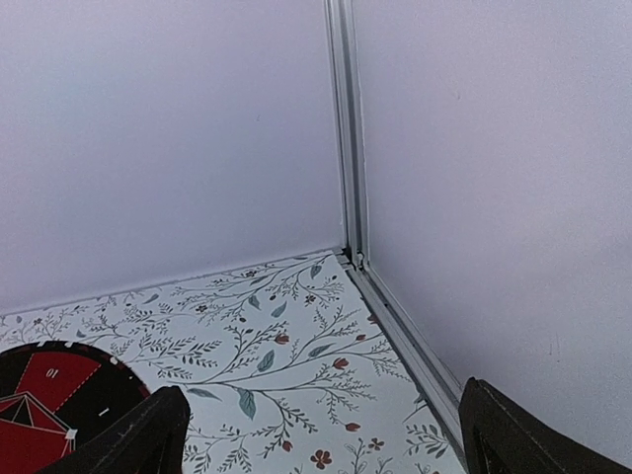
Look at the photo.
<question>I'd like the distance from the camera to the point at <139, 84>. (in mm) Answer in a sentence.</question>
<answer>It's about 359 mm away.</answer>
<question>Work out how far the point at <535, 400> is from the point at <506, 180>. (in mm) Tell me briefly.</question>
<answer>Around 163 mm, point to point.</answer>
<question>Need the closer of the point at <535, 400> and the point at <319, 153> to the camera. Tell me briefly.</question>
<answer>The point at <535, 400>, I think.</answer>
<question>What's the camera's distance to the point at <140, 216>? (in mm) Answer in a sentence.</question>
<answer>The point at <140, 216> sits about 436 mm away.</answer>
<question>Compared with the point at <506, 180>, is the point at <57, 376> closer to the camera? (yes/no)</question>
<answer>No.</answer>
